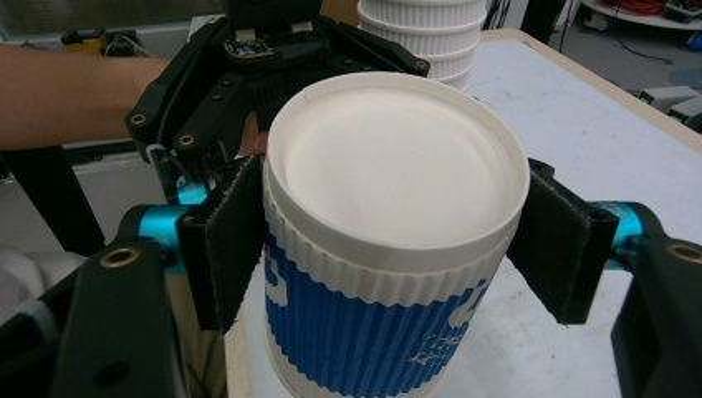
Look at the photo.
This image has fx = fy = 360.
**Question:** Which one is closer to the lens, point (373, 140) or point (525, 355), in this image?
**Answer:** The nearer one is point (373, 140).

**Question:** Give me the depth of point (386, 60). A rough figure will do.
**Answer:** It's about 17 cm away.

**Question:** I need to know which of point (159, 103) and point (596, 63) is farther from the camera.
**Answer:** Point (596, 63) is further away.

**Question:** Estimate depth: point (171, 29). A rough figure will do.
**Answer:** Point (171, 29) sits about 237 cm away.

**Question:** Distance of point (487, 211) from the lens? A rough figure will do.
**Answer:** 8 cm, roughly.

